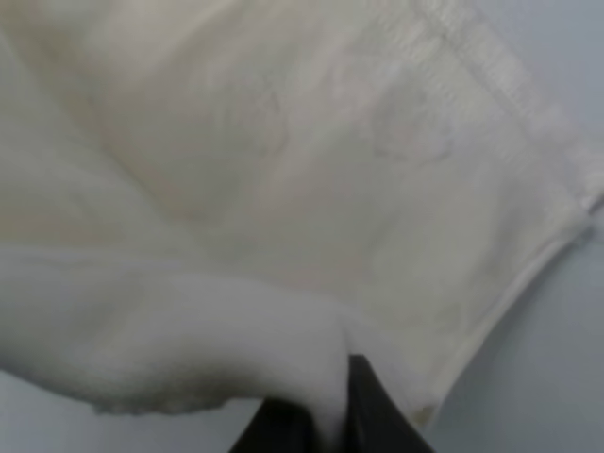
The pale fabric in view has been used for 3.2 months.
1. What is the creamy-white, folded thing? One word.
Cloth
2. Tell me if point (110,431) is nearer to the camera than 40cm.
yes
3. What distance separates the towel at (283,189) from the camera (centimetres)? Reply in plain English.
I'd estimate 21.2cm.
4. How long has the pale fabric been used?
It has been used for 3.2 months.
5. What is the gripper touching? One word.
Cloth
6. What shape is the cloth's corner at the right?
Roughly a right angle
